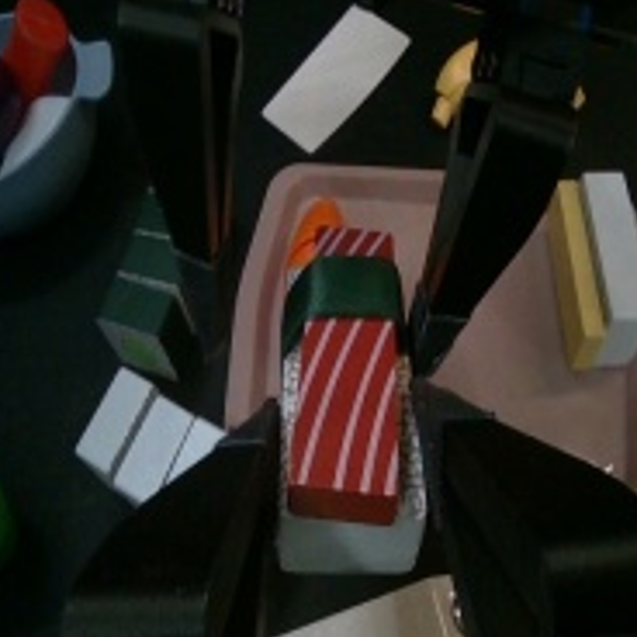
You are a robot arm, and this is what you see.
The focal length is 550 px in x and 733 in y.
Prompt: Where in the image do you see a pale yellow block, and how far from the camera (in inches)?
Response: column 579, row 275, 11 in

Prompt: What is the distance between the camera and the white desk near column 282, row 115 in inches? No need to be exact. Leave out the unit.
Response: not in this picture

